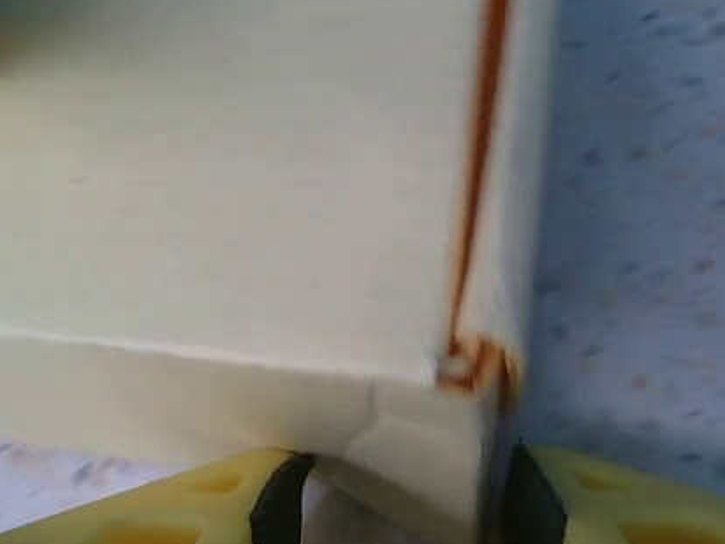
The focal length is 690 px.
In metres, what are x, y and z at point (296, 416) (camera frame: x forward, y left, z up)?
(0.081, 0.007, -0.016)

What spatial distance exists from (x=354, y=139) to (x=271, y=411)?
0.107 feet

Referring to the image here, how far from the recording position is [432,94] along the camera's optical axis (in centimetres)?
7.7

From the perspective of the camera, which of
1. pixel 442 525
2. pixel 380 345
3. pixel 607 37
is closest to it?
pixel 380 345

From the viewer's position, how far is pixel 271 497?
0.256 ft

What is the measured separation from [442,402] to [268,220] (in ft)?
0.089

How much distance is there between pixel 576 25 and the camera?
0.118 meters

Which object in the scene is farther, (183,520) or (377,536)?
(377,536)

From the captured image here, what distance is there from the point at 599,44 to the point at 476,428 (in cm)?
7.7

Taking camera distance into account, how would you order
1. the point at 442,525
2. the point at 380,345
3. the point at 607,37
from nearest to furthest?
the point at 380,345
the point at 442,525
the point at 607,37

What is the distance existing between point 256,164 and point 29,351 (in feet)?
0.110

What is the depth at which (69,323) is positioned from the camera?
0.077 metres

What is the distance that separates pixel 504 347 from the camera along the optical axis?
69 millimetres

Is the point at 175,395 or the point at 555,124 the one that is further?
the point at 555,124

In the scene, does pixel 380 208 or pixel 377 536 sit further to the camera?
pixel 377 536

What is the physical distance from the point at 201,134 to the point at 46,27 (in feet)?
0.096

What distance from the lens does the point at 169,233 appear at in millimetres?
78

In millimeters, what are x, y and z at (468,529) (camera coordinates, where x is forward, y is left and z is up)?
(91, -14, -33)

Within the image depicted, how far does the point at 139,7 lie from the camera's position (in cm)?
8.9

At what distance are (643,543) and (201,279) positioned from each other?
0.175ft

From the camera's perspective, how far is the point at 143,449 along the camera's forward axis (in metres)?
0.104

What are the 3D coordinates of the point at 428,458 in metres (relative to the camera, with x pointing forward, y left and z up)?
(0.081, -0.008, -0.021)

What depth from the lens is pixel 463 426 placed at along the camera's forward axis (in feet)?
0.238
